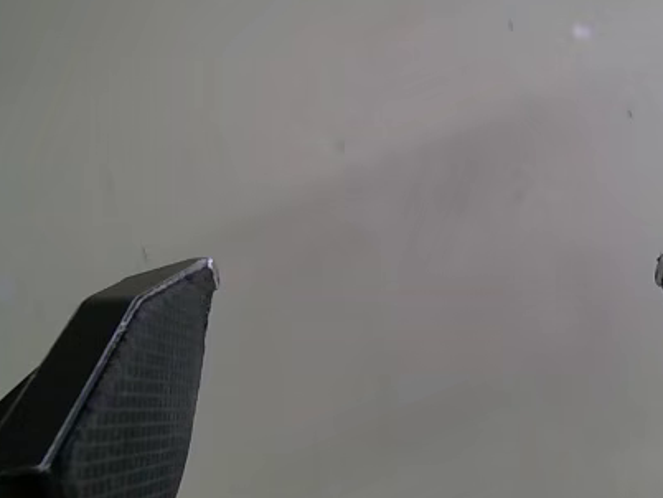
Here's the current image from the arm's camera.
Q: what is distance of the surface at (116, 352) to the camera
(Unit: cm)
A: Roughly 7.0 cm.
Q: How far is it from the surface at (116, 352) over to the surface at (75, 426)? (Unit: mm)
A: Roughly 9 mm.
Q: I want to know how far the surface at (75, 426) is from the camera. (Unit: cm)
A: 6.2 cm from the camera.
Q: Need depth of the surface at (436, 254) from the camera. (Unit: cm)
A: That's 16.6 cm.
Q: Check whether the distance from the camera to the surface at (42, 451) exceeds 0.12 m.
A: nope
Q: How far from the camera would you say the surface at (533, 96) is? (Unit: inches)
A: The depth is 7.6 in.
